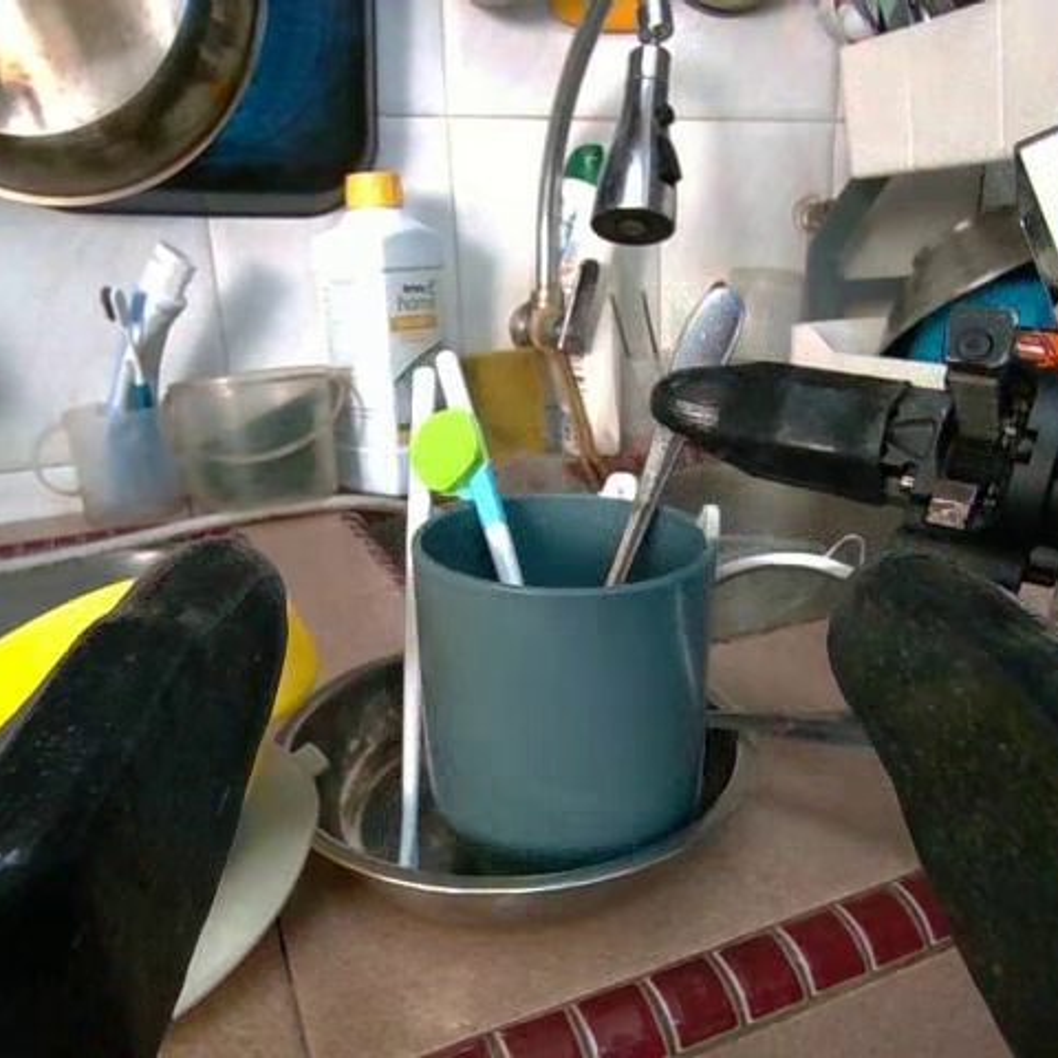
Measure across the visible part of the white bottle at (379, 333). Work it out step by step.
Physical size: about 8.4 cm
Edge pixels: (326, 338), (443, 328)
Size in pixels = sqrt((443 - 326)^2 + (338 - 328)^2) = 117 px
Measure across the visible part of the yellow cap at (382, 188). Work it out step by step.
Physical size: about 3.8 cm
Edge pixels: (347, 190), (402, 187)
Size in pixels = sqrt((402 - 347)^2 + (190 - 187)^2) = 55 px
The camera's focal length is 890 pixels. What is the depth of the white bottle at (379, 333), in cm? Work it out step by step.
Distance from the camera = focal length * physical size / size in pixels = 890 * 8.4 / 117 = 63.9 cm
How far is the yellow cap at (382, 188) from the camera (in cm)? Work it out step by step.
Distance from the camera = focal length * physical size / size in pixels = 890 * 3.8 / 55 = 61.5 cm
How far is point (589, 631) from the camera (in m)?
0.21
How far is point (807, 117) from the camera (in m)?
0.81
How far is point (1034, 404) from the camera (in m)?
0.19
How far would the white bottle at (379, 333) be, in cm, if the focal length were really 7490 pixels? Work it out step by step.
Distance from the camera = focal length * physical size / size in pixels = 7490 * 8.4 / 117 = 537.7 cm
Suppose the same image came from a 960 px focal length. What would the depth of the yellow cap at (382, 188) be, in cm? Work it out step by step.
Distance from the camera = focal length * physical size / size in pixels = 960 * 3.8 / 55 = 66.3 cm
